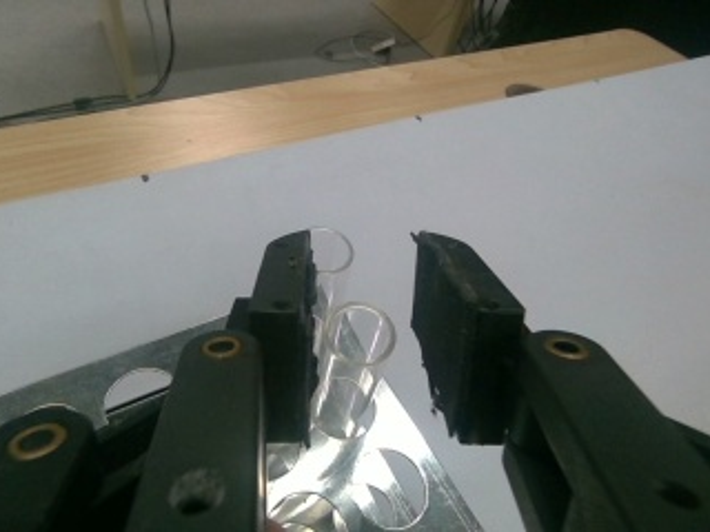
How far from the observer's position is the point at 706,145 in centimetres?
40.8

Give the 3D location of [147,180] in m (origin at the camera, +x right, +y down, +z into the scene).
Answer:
(-0.122, -0.050, 0.272)

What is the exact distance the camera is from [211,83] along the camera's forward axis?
153.7cm

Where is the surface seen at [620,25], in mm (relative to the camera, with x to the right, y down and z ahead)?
(651, -595, 1239)

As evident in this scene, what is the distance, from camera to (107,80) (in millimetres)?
1473

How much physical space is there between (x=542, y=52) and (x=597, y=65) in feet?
0.186

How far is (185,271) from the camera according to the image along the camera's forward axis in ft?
0.775

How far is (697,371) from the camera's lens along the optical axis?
0.257 meters

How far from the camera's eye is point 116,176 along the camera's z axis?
0.297m

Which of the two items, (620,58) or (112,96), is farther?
(112,96)

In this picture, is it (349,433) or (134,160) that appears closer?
(349,433)

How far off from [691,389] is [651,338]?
0.029 m

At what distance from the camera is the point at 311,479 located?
0.117 meters

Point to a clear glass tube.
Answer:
(353, 360)

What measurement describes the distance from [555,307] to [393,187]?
11.7 cm

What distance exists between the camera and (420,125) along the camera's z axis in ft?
1.174

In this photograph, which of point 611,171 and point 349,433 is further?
point 611,171

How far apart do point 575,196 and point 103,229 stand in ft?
0.971
